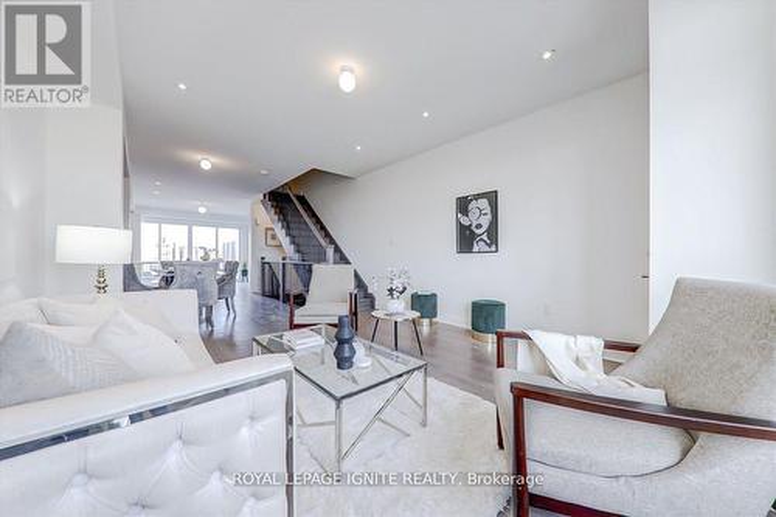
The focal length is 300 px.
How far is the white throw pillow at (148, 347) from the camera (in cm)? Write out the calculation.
Opposite edges: (109, 316), (187, 372)
Real size ≈ 29.6 cm
Apparent size = sqrt((187 - 109)^2 + (372 - 316)^2) = 96 px
Depth = focal length * real size / apparent size = 300 * 29.6 / 96 = 92.5 cm
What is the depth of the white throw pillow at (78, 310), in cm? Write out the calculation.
Opposite edges: (39, 308), (118, 307)
Real size ≈ 34.8 cm
Apparent size = sqrt((118 - 39)^2 + (308 - 307)^2) = 79 px
Depth = focal length * real size / apparent size = 300 * 34.8 / 79 = 132.2 cm
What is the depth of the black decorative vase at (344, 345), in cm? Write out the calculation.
Opposite edges: (345, 315), (344, 370)
Real size ≈ 32.6 cm
Apparent size = sqrt((345 - 344)^2 + (370 - 315)^2) = 55 px
Depth = focal length * real size / apparent size = 300 * 32.6 / 55 = 177.8 cm
